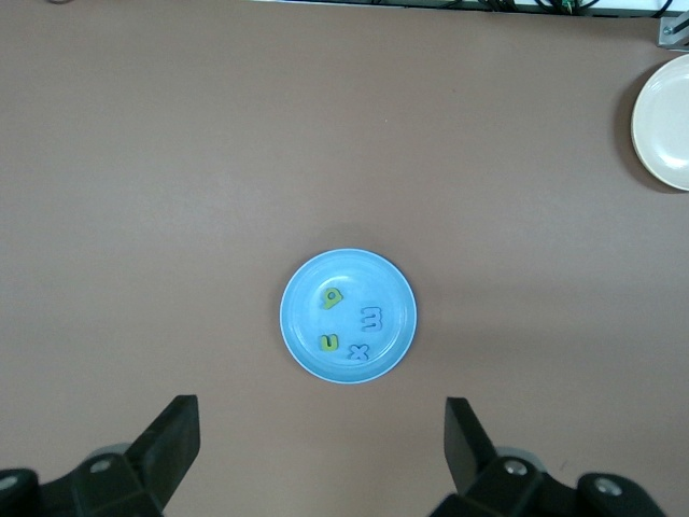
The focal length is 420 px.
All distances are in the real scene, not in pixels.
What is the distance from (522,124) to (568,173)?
0.339 feet

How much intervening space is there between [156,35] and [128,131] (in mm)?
149

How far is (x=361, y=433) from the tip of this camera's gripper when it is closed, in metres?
0.520

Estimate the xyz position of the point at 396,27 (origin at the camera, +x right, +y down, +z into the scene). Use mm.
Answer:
(73, -351, 617)

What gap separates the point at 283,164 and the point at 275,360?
0.973ft

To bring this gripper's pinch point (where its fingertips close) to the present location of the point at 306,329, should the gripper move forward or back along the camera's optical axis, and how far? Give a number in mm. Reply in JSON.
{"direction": "forward", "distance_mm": 465}

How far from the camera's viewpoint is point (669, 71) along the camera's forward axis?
60.3cm

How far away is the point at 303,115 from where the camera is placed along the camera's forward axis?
62.1cm

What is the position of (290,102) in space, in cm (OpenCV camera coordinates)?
(-8.6, -23.9, 62.0)

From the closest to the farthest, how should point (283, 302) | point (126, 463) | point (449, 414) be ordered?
point (126, 463)
point (449, 414)
point (283, 302)

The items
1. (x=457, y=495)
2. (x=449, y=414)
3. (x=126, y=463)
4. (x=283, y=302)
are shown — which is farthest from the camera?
(x=283, y=302)

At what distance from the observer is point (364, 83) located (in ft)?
2.035

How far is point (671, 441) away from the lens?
0.649m

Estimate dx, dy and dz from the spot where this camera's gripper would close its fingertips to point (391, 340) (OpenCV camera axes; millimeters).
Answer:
(76, 55, 465)

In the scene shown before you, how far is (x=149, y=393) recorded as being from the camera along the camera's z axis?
2.091 ft

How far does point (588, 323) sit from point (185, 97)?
0.701 metres

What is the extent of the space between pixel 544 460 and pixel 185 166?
0.713 meters

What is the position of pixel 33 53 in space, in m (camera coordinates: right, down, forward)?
(-0.465, -0.311, 0.614)

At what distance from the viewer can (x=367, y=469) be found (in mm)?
645

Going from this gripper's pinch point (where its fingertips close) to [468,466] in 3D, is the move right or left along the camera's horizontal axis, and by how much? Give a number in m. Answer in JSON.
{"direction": "right", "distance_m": 0.045}

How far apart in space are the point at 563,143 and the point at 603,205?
11.2 centimetres

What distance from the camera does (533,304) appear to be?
637mm

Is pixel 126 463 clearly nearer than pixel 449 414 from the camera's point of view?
Yes

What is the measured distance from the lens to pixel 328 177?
626 millimetres

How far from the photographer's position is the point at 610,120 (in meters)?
0.627

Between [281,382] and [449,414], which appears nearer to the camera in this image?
[449,414]

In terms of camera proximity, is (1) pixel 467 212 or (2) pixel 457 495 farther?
(1) pixel 467 212
